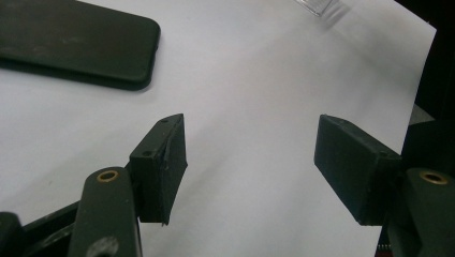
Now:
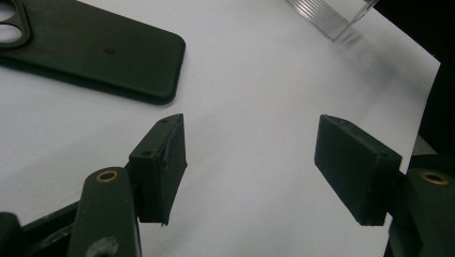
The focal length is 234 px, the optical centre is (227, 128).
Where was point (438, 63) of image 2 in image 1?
[434, 30]
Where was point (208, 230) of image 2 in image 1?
[191, 212]
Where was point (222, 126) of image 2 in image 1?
[203, 108]
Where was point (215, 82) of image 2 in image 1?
[193, 65]
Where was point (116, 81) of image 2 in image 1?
[86, 69]
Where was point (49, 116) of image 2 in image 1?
[18, 108]
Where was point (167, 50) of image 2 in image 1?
[140, 35]
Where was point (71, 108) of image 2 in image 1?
[41, 99]
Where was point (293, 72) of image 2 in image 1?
[277, 49]
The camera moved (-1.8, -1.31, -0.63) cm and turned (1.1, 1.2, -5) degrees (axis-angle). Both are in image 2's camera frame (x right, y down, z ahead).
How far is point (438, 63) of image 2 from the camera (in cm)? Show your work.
In image 1: (434, 30)
Lens distortion: small
Corrected for the turn = (434, 30) rotated by (-1.1, -1.2, 5) degrees = (431, 55)
Parallax in y = 55 - 63 = -8 px, too small to triangulate
Depth ≈ 43.5 cm
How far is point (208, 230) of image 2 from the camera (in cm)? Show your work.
In image 1: (191, 212)
Lens distortion: small
Corrected for the turn = (191, 212) rotated by (-1.1, -1.2, 5) degrees = (178, 214)
Parallax in x = 178 - 208 = -30 px
Pixels from centre = 178 - 227 = -49 px
Depth = (focal length × move right - pixels from centre × move ahead) / parallax = (234 × (-1.8) - (-49) × (-0.63)) / (-30) = (-421.2 - 30.87) / (-30) = -452.07 / (-30) = 15.1 cm
